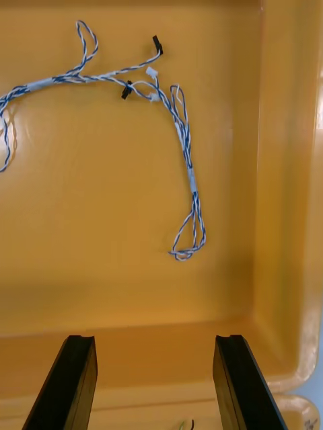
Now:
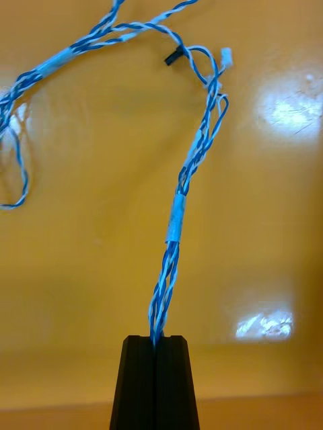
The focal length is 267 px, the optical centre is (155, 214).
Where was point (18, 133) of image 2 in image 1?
[7, 121]
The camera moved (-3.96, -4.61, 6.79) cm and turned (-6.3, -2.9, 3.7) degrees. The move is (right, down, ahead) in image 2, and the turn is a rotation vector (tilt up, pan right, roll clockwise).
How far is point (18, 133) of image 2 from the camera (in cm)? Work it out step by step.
Match in image 1: (7, 121)
Lens distortion: small
Without the rotation = (7, 121) rotated by (6.3, 2.9, -3.7) degrees = (12, 99)
Disparity in y = 99 - 133 = -34 px
Pixels from centre = 99 - 214 = -115 px
Depth = (focal length × move down - pixels from centre × move ahead) / disparity = (267 × (-4.61) - (-115) × 6.79) / (-34) = (-1230.87 - (-780.85)) / (-34) = -450.02 / (-34) = 13.2 cm
